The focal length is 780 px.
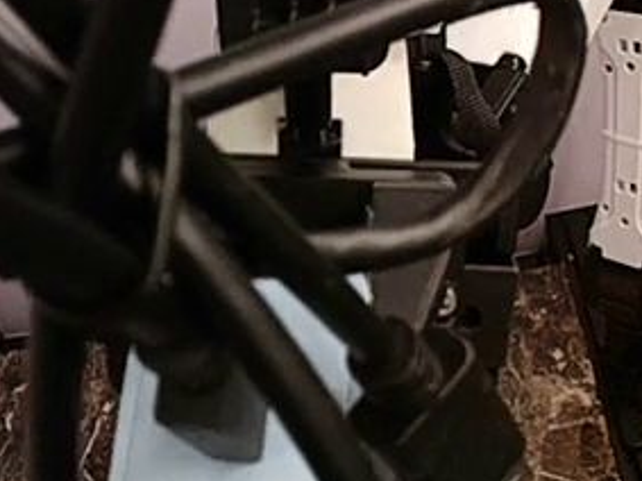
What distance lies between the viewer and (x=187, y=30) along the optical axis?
0.719 metres

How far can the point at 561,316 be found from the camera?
0.734 m

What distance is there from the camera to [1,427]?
799 millimetres

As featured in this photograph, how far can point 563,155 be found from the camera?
799mm

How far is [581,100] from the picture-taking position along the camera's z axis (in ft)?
2.455

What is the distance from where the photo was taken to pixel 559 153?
0.796 meters
